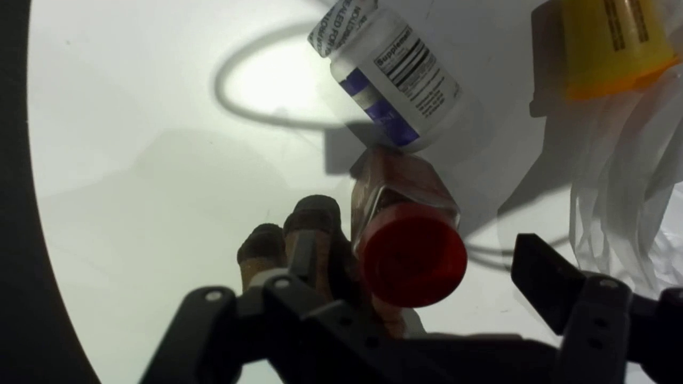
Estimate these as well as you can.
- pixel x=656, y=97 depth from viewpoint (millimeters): 186
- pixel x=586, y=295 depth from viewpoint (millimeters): 108
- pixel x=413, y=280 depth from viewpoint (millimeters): 170
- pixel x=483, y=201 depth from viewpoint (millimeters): 265
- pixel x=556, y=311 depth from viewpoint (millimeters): 96
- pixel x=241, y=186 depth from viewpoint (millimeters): 265
